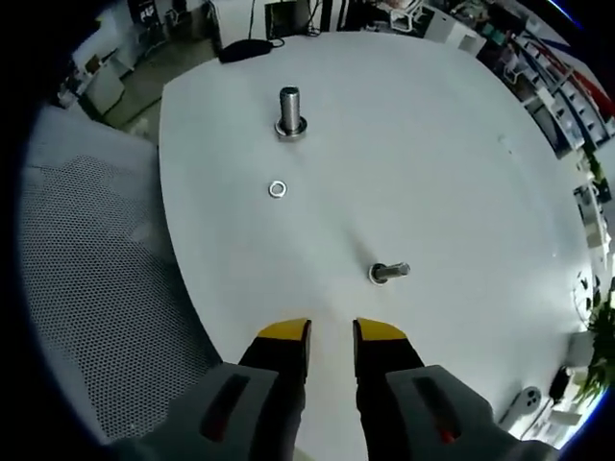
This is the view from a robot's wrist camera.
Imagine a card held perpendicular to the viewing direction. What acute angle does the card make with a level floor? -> 15 deg
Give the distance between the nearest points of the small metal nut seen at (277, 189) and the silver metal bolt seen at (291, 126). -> 0.050 m
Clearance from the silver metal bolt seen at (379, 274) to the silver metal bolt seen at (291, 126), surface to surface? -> 0.153 m
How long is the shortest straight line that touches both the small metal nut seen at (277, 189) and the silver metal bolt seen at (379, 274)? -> 0.109 m
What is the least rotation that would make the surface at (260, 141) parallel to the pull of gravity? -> 90 deg
